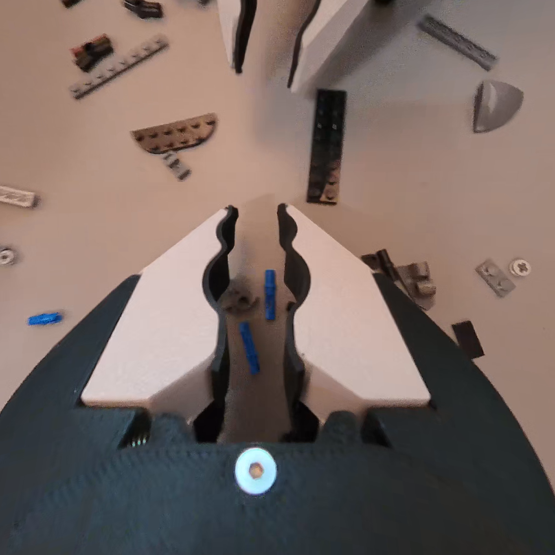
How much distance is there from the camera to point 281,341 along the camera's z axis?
0.532 feet

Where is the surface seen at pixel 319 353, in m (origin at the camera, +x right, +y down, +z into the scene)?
(0.009, 0.016, 0.074)

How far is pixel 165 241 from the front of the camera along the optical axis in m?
0.168

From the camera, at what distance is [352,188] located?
0.169 m

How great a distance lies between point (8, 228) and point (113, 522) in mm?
185

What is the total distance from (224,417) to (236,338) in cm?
3.5

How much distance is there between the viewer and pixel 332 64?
17.6 cm

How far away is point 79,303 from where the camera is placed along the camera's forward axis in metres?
0.165

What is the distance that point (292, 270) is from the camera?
0.356ft

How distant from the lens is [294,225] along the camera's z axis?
11.6cm

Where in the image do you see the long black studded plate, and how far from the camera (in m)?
(326, 144), 0.169 m

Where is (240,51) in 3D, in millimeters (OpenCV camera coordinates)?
(-16, -100, 133)

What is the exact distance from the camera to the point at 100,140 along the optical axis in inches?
6.83

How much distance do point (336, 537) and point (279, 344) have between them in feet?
0.377
